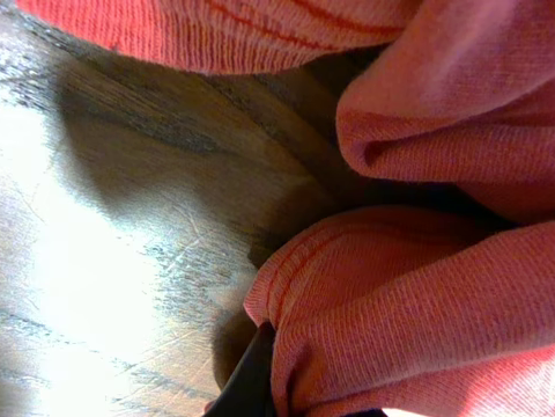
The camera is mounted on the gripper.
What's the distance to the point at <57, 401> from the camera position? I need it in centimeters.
11.2 cm
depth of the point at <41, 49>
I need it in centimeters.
6.5 cm
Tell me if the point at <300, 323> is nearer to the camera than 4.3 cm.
no
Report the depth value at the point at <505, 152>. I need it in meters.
0.063 m
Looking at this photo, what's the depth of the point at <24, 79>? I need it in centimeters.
6.7 cm
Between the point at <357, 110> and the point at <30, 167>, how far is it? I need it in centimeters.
6.3 cm
